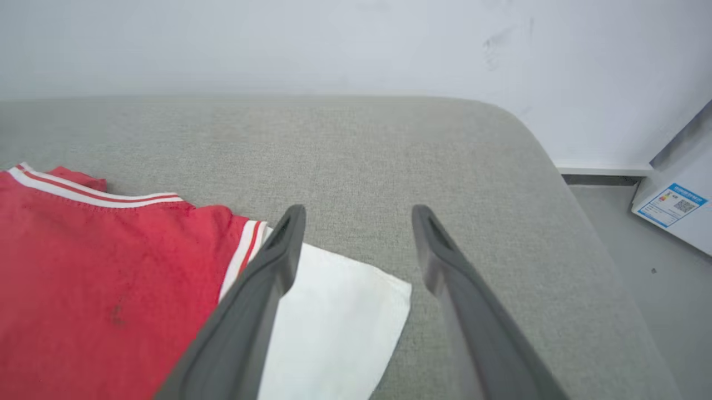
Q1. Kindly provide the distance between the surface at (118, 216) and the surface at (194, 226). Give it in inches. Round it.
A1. 3 inches.

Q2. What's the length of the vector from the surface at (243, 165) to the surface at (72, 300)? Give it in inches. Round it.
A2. 6 inches.

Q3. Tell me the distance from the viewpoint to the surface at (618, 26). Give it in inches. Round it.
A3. 17 inches.

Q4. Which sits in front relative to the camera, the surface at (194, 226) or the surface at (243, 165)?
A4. The surface at (194, 226).

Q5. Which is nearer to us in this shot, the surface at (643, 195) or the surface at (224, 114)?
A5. The surface at (224, 114).

